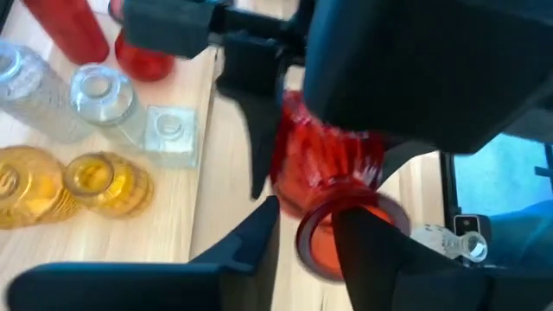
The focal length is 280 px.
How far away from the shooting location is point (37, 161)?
0.764 ft

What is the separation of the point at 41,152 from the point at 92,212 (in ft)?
0.313

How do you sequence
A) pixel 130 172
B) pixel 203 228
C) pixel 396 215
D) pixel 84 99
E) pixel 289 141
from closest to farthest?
pixel 396 215, pixel 289 141, pixel 84 99, pixel 130 172, pixel 203 228

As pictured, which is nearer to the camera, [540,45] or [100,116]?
[540,45]

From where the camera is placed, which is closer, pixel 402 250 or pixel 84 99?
pixel 402 250

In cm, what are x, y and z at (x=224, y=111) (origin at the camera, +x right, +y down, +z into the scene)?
(-8.3, -7.2, 42.6)

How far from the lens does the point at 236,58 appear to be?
5.02 inches

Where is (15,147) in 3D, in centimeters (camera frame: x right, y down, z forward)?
(-21.4, -0.9, 22.5)

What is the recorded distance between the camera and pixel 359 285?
0.077 m

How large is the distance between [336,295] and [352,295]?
1.226ft

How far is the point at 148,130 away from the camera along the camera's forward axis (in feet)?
0.916

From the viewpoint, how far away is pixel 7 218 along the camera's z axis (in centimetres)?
22.8

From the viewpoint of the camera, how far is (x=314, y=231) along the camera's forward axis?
0.100 metres

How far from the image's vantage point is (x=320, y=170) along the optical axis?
0.110 meters

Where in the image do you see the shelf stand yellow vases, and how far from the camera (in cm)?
(103, 183), 23.1 cm

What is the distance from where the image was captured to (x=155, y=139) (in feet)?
0.928

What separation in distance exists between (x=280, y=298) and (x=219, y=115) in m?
0.279

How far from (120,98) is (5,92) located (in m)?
0.084
